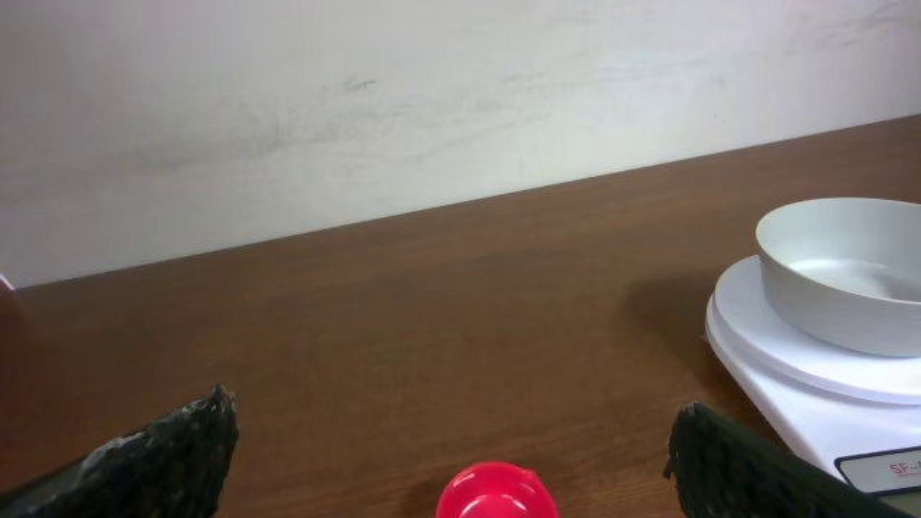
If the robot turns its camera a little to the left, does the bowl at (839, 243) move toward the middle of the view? No
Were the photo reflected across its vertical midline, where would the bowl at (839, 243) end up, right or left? Left
